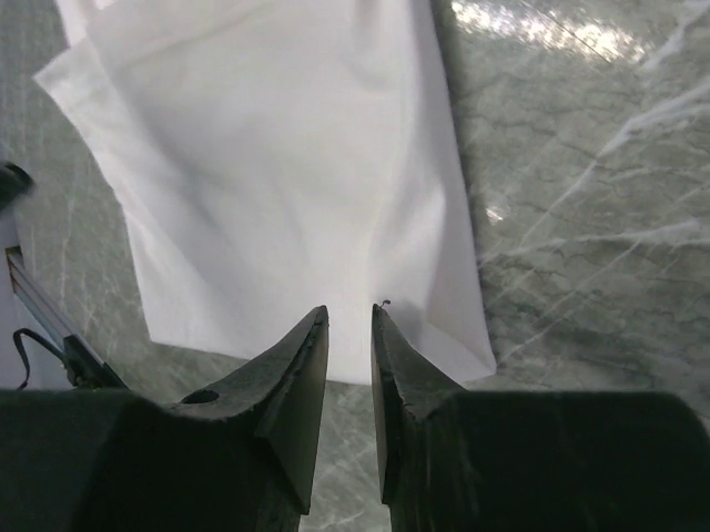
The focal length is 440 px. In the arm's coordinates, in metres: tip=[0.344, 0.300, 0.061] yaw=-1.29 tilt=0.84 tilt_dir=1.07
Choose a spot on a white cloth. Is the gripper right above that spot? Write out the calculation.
White cloth: at (270, 139)
Going straight down, the gripper lands at: (407, 287)
Gap right in the picture ≈ -0.076 m
Gap up in the picture ≈ 0.056 m
Picture right, in the arm's axes = (cos(yaw), sin(yaw)) = (cos(-1.29), sin(-1.29)) = (0.277, -0.961)
Picture up, in the arm's axes = (-sin(yaw), cos(yaw)) = (0.961, 0.277)
Move = gap right × picture right + gap up × picture up = -0.076 × (0.277, -0.961) + 0.056 × (0.961, 0.277) = (0.033, 0.089) m
Target = tip + move = (0.344, 0.300) + (0.033, 0.089) = (0.377, 0.389) m
Distance to move = √(0.033² + 0.089²) = 0.095 m
Lined up (within 0.02 m)? 0.095 ≥ 0.02, so no
